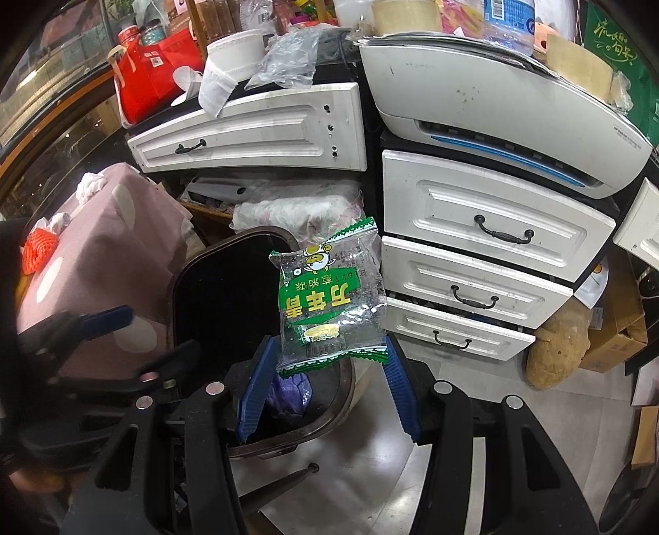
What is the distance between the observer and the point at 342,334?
0.107 metres

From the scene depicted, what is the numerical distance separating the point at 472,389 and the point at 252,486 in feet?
2.423

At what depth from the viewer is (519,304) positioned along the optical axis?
1.401ft

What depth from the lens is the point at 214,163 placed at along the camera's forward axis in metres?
0.484

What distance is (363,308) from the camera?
0.357 feet

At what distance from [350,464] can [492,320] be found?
1.809ft

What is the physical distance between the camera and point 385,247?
1.580 ft

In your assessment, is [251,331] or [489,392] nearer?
[251,331]

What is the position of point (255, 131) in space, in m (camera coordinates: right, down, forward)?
(-0.132, -0.255, 0.377)

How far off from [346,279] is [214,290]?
0.358m

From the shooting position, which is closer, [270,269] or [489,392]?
[270,269]

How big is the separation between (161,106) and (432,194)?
0.701m

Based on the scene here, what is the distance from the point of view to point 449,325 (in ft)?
1.841

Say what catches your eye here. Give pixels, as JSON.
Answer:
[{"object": "green-and-clear snack wrapper", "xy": [330, 296]}]

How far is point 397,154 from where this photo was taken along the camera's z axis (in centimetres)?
33.5

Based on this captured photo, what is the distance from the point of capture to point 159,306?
0.301m

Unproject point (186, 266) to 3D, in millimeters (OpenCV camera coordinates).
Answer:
(-222, -15, 348)
